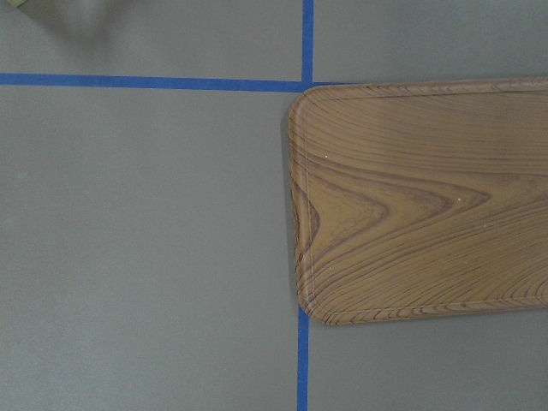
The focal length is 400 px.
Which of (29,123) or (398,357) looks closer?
(29,123)

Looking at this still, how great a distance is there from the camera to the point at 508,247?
371mm

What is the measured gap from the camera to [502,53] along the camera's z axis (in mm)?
374

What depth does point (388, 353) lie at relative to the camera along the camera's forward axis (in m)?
0.378

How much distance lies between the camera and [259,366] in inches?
14.61

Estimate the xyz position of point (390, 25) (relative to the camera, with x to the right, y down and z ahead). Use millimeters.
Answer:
(108, -169, 368)

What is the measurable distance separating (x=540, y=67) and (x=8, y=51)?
1.601 ft

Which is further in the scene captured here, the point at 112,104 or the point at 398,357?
the point at 398,357

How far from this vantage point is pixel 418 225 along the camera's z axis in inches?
14.38

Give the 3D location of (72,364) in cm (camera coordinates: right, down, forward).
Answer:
(-18.4, 14.2, 36.1)

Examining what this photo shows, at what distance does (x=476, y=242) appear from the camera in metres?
0.370

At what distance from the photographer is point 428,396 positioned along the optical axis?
38.2cm

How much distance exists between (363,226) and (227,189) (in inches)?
5.05

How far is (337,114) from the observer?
0.356 metres

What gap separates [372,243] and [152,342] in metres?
0.220

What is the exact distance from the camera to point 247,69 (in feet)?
1.186

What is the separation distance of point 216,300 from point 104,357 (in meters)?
0.114

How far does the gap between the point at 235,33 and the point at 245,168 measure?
0.121m

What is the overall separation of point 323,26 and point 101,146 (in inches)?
9.00

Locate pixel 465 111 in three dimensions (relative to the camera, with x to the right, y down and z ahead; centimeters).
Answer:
(17.5, -8.8, 36.4)
